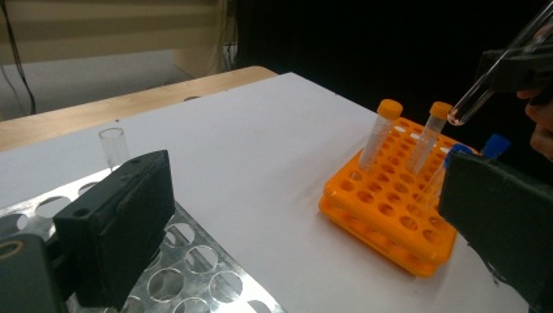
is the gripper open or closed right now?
the gripper is open, with a wide gap between its fingers.
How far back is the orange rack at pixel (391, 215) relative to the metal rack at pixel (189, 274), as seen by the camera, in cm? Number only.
11.0
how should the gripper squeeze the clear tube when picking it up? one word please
gently
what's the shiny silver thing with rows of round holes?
it's a metal rack for holding tubes.
